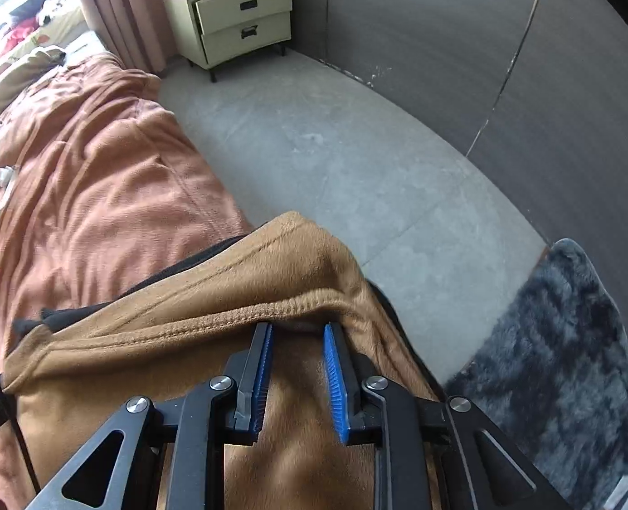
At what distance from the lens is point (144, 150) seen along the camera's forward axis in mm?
207

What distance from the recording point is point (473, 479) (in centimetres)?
4.3

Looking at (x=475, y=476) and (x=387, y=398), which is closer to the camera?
(x=475, y=476)

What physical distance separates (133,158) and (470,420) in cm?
27.7

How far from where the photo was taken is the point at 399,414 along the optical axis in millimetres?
68

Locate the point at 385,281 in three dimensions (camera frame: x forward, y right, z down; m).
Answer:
(0.699, 0.177, 0.065)

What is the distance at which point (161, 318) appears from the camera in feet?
0.368

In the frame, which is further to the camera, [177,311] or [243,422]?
[177,311]

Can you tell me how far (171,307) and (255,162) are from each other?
2.753 ft

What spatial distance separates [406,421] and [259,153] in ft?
3.083

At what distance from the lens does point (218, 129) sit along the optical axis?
3.189 ft

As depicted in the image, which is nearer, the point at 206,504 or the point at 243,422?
the point at 206,504

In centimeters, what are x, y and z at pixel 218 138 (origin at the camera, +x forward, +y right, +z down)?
(95.8, -34.4, -43.1)

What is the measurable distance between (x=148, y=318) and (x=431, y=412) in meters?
0.118

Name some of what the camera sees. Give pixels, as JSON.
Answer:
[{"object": "dark fluffy rug", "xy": [550, 362]}, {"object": "cream nightstand", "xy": [237, 22]}]

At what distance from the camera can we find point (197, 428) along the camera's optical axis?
5.9cm

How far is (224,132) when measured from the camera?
0.961 m

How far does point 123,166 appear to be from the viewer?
20.2cm
